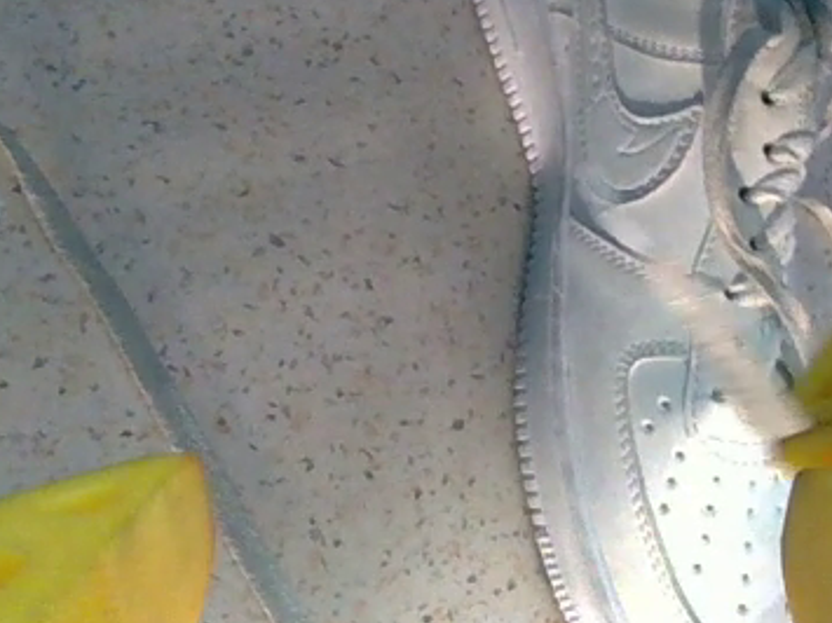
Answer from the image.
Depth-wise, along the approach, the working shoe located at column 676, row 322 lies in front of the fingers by 126 millimetres.
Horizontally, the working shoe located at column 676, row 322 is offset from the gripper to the right.
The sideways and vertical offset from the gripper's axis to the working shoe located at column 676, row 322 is 45 millimetres to the right and 66 millimetres down.
